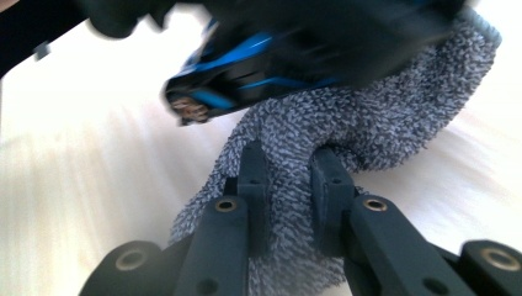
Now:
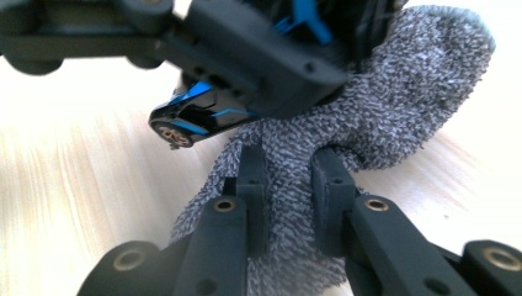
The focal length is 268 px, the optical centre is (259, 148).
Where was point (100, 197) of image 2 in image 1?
[110, 196]
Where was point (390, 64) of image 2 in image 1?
hidden
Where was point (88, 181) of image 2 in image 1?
[98, 181]
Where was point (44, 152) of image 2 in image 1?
[58, 153]
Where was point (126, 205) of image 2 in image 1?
[135, 203]
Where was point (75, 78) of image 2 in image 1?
[91, 83]
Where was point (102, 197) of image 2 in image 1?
[112, 196]
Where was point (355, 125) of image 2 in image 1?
moved
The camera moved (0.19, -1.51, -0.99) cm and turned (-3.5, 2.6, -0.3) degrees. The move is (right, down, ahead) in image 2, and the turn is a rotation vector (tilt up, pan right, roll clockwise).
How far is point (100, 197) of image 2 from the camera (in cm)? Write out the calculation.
In image 1: (110, 196)
Lens distortion: small
Corrected for the turn = (110, 196) rotated by (3.5, -2.6, 0.3) degrees = (95, 179)
Shift in y = 179 - 197 = -18 px
Pixels from centre = 179 - 148 = 31 px
Depth = (focal length * move down - pixels from centre * move ahead) / shift = (268 * (-1.51) - 31 * (-0.99)) / (-18) = (-404.68 - (-30.69)) / (-18) = -373.99 / (-18) = 20.8 cm
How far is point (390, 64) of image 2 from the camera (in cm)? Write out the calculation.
In image 1: hidden, so can't triangulate
Depth by eye: about 9.5 cm
